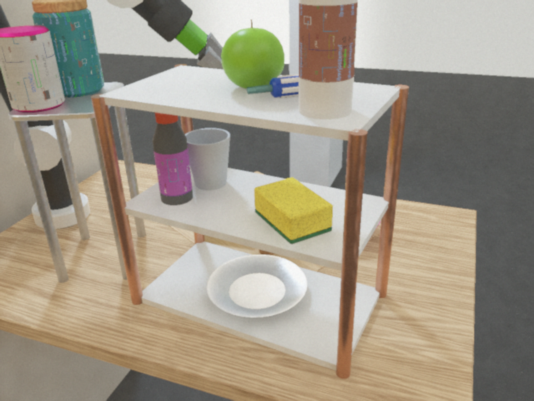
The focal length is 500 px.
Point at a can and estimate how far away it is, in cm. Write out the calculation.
Pixel: (30, 68)
Edge pixels: (19, 26), (39, 111)
Size in pixels = √((39 - 19)² + (111 - 26)²) = 87 px
Real size ≈ 11.8 cm
Distance = focal length × real size / size in pixels = 500 × 11.8 / 87 = 67.8 cm
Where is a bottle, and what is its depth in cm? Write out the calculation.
Pixel: (172, 160)
Edge pixels: (155, 160), (188, 156)
Size in pixels = √((188 - 155)² + (160 - 156)²) = 33 px
Real size ≈ 4.5 cm
Distance = focal length × real size / size in pixels = 500 × 4.5 / 33 = 68.2 cm
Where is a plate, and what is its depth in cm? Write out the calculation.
Pixel: (256, 286)
Edge pixels: (207, 286), (306, 286)
Size in pixels = 306 - 207 = 99 px
Real size ≈ 15.7 cm
Distance = focal length × real size / size in pixels = 500 × 15.7 / 99 = 79.3 cm
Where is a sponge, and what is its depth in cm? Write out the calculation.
Pixel: (293, 210)
Edge pixels: (274, 229), (310, 190)
Size in pixels = √((310 - 274)² + (229 - 190)²) = 53 px
Real size ≈ 7.1 cm
Distance = focal length × real size / size in pixels = 500 × 7.1 / 53 = 67.0 cm
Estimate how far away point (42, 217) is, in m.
0.789
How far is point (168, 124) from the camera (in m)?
0.670
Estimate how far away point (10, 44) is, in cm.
66.4
